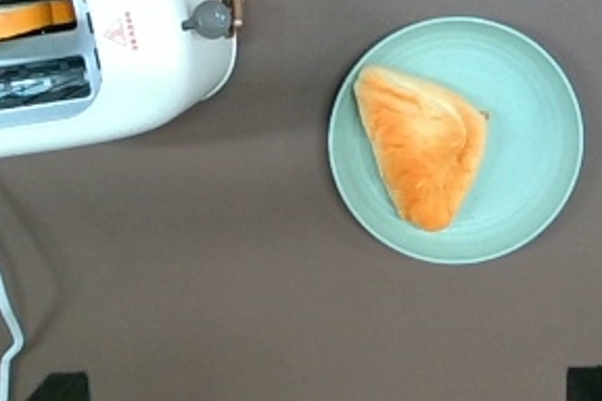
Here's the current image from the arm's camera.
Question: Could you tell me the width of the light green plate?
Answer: 200 mm.

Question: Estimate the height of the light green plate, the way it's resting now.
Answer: 18 mm.

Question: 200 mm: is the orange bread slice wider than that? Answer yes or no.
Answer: No.

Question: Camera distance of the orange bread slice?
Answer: 607 mm.

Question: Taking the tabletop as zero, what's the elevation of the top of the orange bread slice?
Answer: 51 mm.

